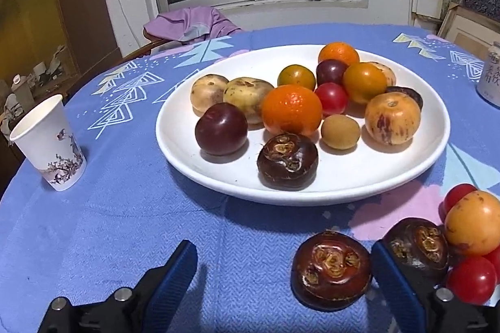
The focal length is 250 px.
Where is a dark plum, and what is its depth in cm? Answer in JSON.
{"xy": [221, 129], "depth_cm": 16.6}
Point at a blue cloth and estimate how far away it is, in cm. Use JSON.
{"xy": [103, 244], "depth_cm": 14.6}
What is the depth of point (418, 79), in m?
0.216
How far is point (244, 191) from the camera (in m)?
0.125
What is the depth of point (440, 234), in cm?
12.0
